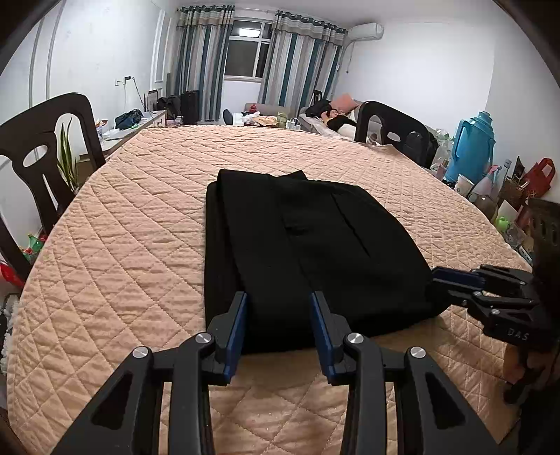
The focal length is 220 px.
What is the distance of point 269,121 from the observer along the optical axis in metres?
1.547

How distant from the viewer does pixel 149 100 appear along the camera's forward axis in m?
2.284

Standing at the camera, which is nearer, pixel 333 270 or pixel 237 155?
pixel 333 270

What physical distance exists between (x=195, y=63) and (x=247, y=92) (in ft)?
4.025

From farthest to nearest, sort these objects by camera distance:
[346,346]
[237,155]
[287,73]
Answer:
[287,73] → [237,155] → [346,346]

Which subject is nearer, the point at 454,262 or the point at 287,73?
the point at 454,262

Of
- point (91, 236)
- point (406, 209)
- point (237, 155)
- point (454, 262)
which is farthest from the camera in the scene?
point (237, 155)

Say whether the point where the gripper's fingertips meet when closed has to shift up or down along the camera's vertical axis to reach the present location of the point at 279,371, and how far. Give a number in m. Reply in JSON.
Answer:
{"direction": "down", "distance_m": 0.048}

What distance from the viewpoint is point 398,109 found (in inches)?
86.55

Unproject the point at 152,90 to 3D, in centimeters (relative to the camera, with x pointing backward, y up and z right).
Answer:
(-229.2, 230.6, -190.0)

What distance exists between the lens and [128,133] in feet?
4.444

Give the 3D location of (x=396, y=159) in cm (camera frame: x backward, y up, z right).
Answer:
(-61.4, 27.8, 40.9)

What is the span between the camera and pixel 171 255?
0.173 meters

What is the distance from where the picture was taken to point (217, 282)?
0.477 ft

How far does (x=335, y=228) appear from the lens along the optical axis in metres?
0.191

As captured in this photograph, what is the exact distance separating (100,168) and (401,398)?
0.438 metres

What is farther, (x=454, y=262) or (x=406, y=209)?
(x=406, y=209)

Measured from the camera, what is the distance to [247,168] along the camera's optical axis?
1.070ft

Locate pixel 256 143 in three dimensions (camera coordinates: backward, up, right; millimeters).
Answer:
(-431, 209, -43)

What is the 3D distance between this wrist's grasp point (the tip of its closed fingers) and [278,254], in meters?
0.036

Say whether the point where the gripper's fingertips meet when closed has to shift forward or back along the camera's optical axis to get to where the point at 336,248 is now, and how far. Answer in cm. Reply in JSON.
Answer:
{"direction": "forward", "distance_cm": 4.0}

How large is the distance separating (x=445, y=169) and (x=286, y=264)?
0.785 m

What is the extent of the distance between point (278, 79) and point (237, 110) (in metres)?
1.025

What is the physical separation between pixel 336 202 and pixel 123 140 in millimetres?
1851

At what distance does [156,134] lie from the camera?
0.424 m

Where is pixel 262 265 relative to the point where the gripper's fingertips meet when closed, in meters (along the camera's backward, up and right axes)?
(-0.016, 0.018, -0.009)

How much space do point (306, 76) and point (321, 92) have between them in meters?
0.469
